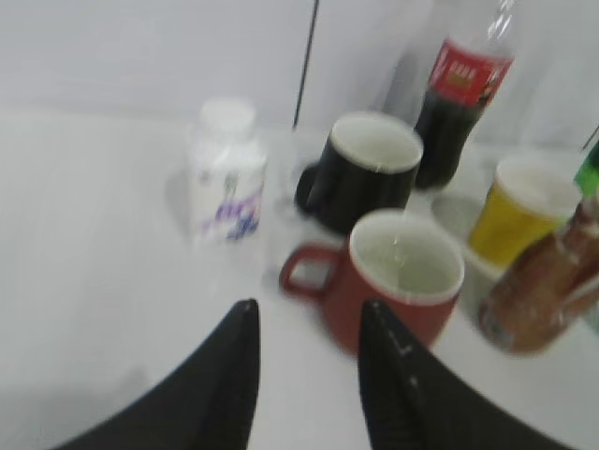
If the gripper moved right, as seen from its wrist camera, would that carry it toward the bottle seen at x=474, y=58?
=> yes
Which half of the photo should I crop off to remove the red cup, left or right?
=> right
